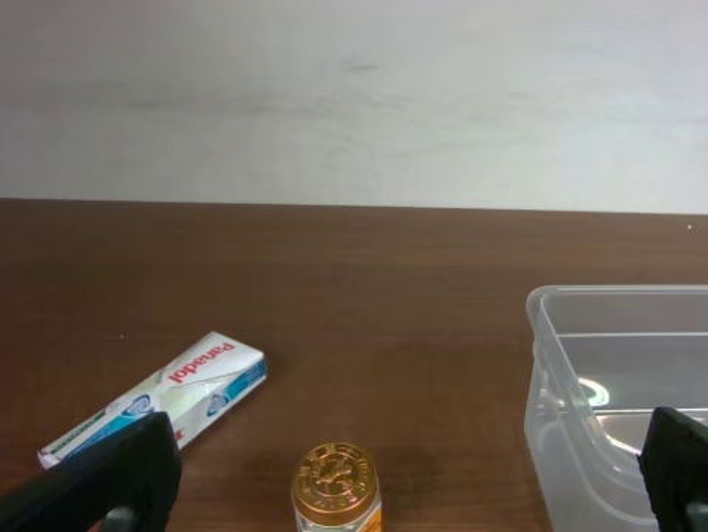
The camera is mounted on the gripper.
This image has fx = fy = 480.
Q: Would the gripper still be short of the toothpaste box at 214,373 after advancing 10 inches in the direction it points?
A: no
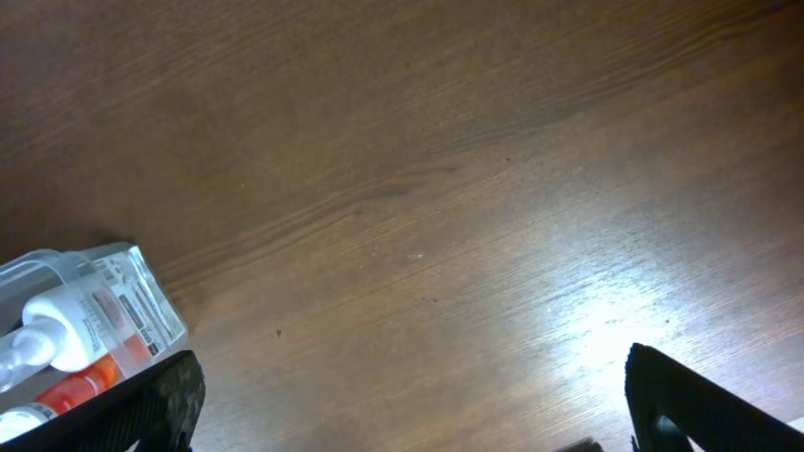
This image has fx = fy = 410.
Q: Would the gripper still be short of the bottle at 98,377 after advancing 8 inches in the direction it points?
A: no
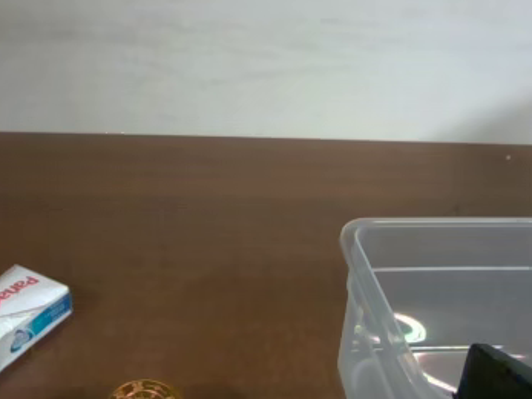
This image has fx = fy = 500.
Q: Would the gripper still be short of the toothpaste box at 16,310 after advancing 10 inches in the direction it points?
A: no
